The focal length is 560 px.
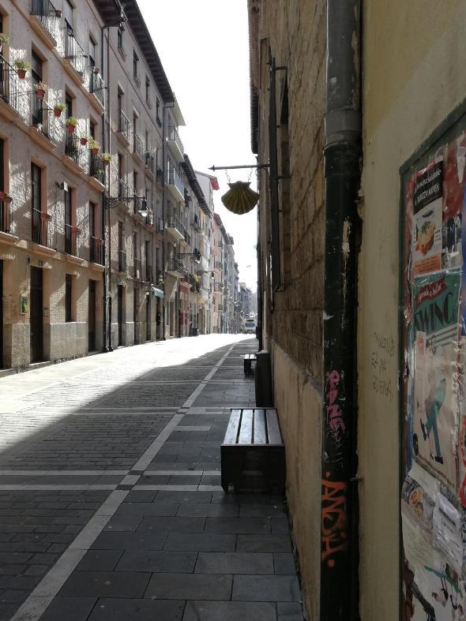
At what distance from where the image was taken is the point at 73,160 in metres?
18.9

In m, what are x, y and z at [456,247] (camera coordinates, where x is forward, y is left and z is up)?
(1.10, -0.44, 0.12)

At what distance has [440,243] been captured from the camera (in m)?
1.19

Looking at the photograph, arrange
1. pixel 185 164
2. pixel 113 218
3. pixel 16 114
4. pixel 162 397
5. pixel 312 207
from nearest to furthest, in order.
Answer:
pixel 312 207
pixel 162 397
pixel 16 114
pixel 113 218
pixel 185 164

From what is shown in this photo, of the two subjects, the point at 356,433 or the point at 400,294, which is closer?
the point at 400,294

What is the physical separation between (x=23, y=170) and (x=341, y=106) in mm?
15123

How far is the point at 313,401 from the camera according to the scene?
110 inches

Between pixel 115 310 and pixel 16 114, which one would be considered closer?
pixel 16 114

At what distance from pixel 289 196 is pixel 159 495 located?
2948mm

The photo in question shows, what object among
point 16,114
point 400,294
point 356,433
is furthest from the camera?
point 16,114

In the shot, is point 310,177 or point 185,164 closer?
point 310,177

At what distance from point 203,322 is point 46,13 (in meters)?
46.2

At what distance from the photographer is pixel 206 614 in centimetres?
304

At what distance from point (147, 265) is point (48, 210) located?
14.7 m

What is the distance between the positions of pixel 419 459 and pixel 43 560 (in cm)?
322

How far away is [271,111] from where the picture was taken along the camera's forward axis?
18.5ft

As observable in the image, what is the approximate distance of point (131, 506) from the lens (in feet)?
15.5

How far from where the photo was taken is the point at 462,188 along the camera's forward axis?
1.08 metres

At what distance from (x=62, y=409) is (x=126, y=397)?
5.28 ft

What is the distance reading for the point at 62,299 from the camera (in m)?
18.4

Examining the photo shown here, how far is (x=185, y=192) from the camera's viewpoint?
44.7 meters

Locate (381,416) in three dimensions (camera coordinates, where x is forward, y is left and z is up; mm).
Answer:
(1761, -468, -335)

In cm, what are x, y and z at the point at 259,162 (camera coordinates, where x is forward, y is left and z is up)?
(1348, -63, 357)
